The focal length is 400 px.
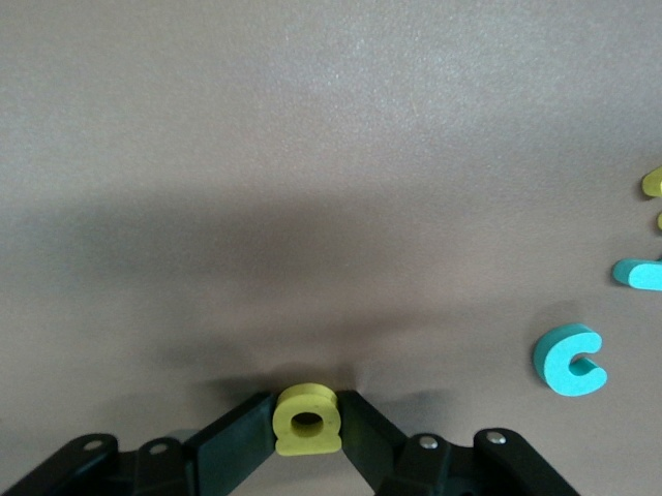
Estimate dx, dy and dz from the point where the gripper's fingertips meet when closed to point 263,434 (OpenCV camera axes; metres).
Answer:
(-0.013, -0.001, -0.031)

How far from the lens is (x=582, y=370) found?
0.142 m

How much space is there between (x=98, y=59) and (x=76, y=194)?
0.041 meters

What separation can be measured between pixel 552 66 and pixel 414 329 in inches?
3.70

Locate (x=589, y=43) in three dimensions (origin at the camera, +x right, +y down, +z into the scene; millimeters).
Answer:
(77, -63, 120)

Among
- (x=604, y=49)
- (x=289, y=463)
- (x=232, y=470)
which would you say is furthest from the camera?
(x=289, y=463)

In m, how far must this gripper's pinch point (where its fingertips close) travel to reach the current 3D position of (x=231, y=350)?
0.045

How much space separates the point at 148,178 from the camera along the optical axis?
124 mm

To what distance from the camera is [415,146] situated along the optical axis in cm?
12.5

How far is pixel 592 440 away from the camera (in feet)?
0.507

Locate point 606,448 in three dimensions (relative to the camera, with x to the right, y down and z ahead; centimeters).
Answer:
(10.7, 7.7, 15.6)

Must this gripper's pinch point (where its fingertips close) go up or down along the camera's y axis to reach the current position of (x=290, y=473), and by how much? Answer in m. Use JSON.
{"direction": "down", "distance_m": 0.023}

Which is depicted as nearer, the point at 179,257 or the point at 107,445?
the point at 107,445

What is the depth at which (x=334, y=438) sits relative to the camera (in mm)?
140

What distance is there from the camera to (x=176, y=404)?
0.144 metres

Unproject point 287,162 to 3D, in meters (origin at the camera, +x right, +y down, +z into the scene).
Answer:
(-0.015, -0.028, 0.125)

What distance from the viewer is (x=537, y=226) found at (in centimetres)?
13.3

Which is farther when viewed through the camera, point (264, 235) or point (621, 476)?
point (621, 476)

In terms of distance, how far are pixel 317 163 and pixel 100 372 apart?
105 millimetres

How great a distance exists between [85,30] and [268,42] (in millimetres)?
52

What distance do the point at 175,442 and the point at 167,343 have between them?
40mm

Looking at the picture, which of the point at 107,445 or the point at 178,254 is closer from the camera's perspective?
the point at 107,445

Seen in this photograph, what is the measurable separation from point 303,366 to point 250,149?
7.6 cm

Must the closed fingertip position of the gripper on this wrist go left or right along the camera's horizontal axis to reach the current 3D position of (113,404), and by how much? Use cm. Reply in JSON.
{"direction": "left", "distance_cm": 6.9}

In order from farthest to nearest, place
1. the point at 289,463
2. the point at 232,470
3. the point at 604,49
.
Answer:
the point at 289,463 > the point at 604,49 > the point at 232,470

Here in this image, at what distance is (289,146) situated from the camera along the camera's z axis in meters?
0.124

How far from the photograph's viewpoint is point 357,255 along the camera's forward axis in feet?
0.436
